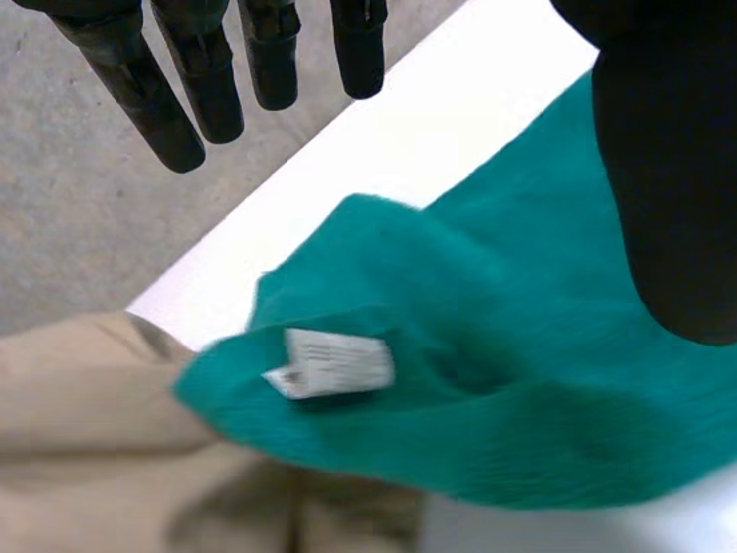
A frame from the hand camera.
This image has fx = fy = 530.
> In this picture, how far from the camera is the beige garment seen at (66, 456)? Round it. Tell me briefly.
Depth: 0.21 m.
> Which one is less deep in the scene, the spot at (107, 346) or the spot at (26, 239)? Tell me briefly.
The spot at (107, 346) sits closer.
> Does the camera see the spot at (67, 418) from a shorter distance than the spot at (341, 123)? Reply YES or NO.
YES.
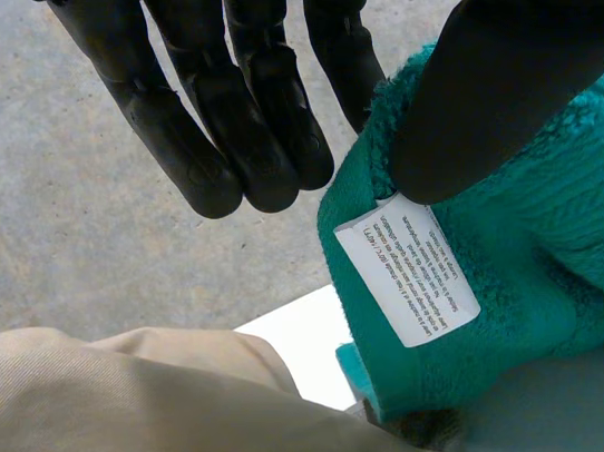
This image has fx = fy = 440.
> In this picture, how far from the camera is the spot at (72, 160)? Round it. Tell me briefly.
Depth: 0.54 m.
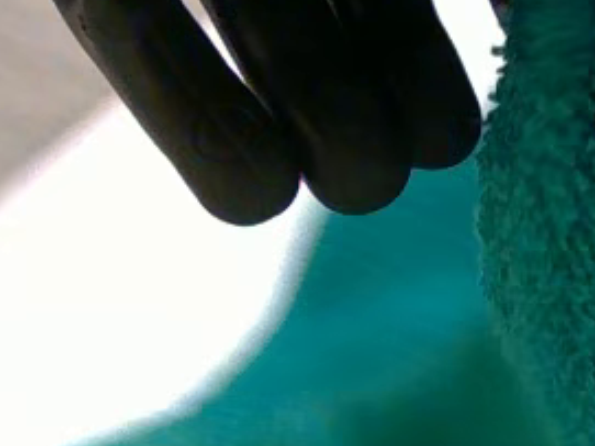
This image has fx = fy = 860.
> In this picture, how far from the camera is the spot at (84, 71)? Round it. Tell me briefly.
Depth: 0.64 m.
